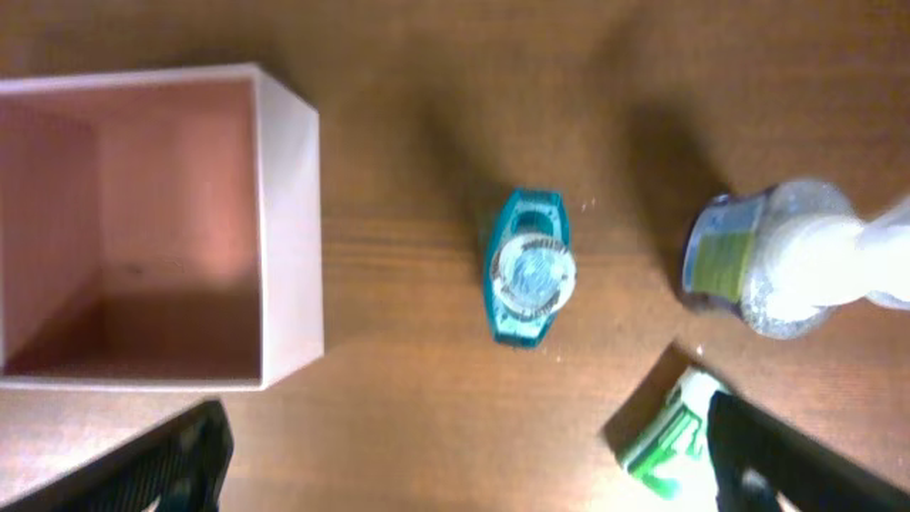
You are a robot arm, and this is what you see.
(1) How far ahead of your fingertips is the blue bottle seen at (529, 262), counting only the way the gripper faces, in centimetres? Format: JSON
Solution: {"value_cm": 7.6}
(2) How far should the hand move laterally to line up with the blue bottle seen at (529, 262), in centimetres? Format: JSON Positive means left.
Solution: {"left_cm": -2.7}
